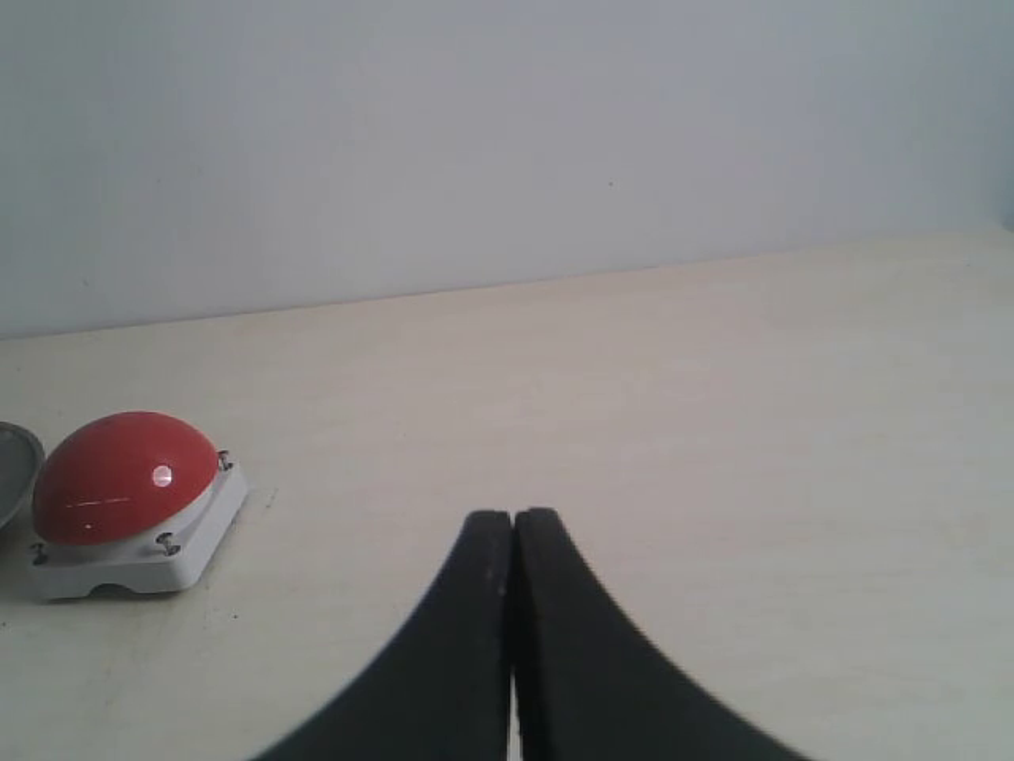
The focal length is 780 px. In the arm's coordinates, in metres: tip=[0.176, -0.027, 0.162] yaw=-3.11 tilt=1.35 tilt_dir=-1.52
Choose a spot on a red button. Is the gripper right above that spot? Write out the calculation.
Red button: at (129, 468)
Going straight down, the gripper lands: below the image
Error right in the image ≈ -0.199 m
Error up in the image ≈ 0.213 m
Image right, in the arm's axes = (cos(yaw), sin(yaw)) = (cos(-3.11), sin(-3.11)) = (-1.000, -0.032)
Image up, in the arm's axes = (-sin(yaw), cos(yaw)) = (0.032, -1.000)
Move = error right × image right + error up × image up = -0.199 × (-1.000, -0.032) + 0.213 × (0.032, -1.000) = (0.206, -0.207) m
Goal = tip + move = (0.176, -0.027) + (0.206, -0.207) = (0.382, -0.234) m
Length of the move = √(0.206² + (-0.207)²) = 0.292 m
Lined up (within 0.02 m)? 0.292 ≥ 0.02, so no
